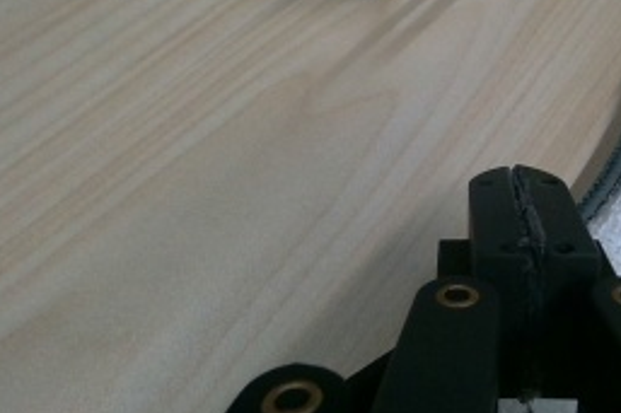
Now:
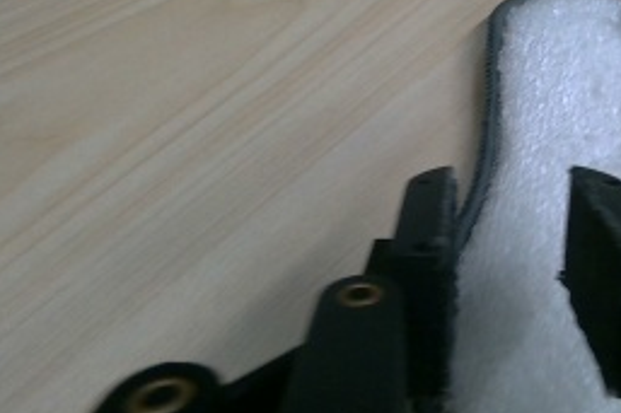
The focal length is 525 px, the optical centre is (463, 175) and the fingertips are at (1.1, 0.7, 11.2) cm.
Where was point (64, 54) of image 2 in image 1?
[123, 211]
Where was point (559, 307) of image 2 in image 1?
out of view
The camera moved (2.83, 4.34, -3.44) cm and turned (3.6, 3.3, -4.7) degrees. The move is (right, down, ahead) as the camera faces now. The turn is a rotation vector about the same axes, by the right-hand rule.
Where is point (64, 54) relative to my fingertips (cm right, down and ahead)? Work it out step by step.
Same point in image 1: (123, 211)
Lens distortion: small
With the camera's turn undone = (123, 211) rotated by (-3.6, -3.3, 4.7) degrees = (73, 216)
Disparity in y = 216 - 54 = 162 px
Pixels from centre = 216 - 175 = 41 px
Depth = (focal length * move down - pixels from centre * move ahead) / disparity = (525 * 4.34 - 41 * (-3.44)) / 162 = (2278.5 - (-141.04)) / 162 = 2419.54 / 162 = 14.9 cm
Right of the camera: about -11.5 cm
Down from the camera: about -3.5 cm
From the fingertips = (right, down, depth) - fingertips = (-11.5, -3.5, 14.9) - (1.1, 0.7, 11.2) = (-12.6, -4.2, 3.7) cm
Between the fingers? no
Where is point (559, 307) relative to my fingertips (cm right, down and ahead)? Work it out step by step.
Same point in image 1: out of view, so can't triangulate
Estimated depth: about 11.7 cm
Right of the camera = (x - centre x) * depth / focal length = (559 - 463) * 11.7 / 525 = 2.1 cm
Down from the camera = (y - centre y) * depth / focal length = (307 - 175) * 11.7 / 525 = 2.9 cm
From the fingertips = (right, down, depth) - fingertips = (2.1, 2.9, 11.7) - (1.1, 0.7, 11.2) = (1.0, 2.2, 0.5) cm
Between the fingers? no
